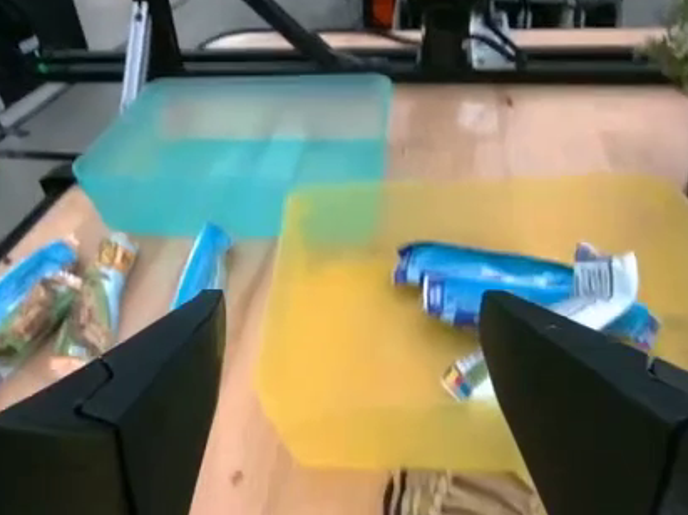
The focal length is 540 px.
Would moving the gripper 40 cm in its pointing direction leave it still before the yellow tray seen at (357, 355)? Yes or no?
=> no
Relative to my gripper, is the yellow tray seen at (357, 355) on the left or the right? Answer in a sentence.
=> The yellow tray seen at (357, 355) is positioned to the gripper's right.
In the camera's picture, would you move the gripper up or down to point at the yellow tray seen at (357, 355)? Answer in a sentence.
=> From the wrist cam's viewpoint, getting the tool on the yellow tray seen at (357, 355) means going down.
